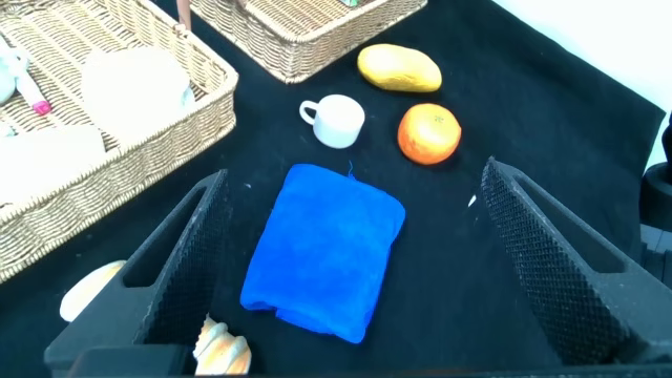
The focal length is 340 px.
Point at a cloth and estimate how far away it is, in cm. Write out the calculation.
Pixel: (327, 252)
Endpoints: (264, 227), (386, 268)
Span in pixels = √((386 - 264)² + (268 - 227)²) = 129 px
Physical span ≈ 11.7 cm
Distance from the camera = focal length · physical span / span in pixels = 340 · 11.7 / 129 = 30.8 cm
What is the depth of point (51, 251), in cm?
28.1
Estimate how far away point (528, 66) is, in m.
0.61
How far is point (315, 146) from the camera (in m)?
0.40
